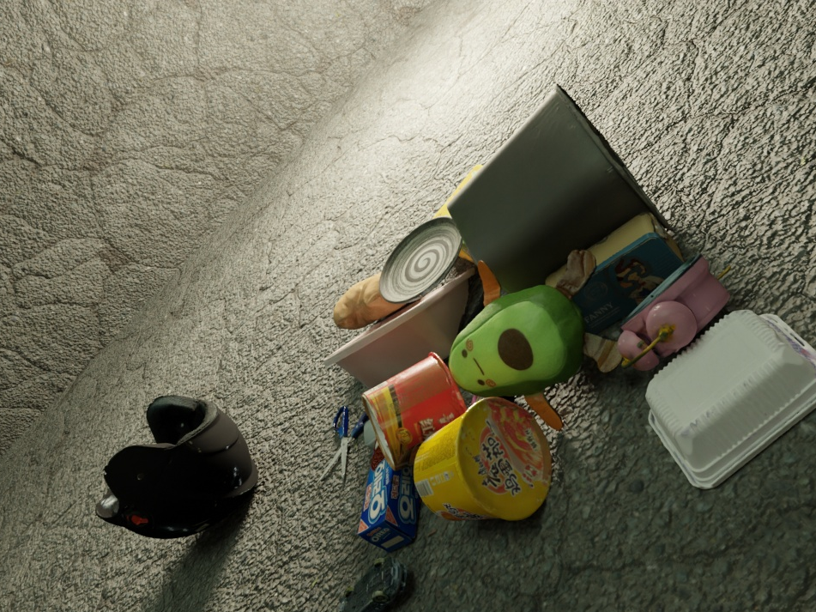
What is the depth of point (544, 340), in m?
0.911
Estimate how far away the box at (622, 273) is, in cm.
98.6
